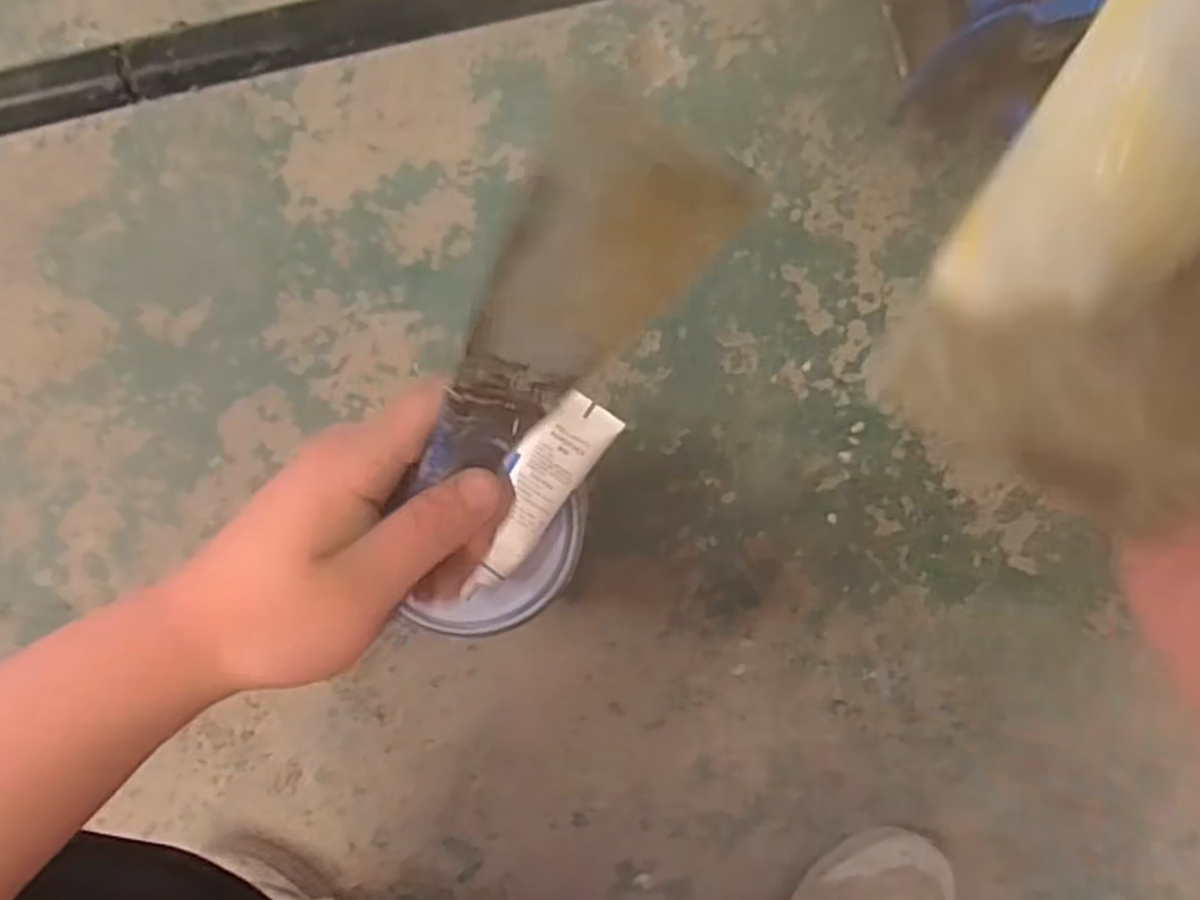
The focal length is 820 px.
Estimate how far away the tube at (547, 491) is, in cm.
52.7
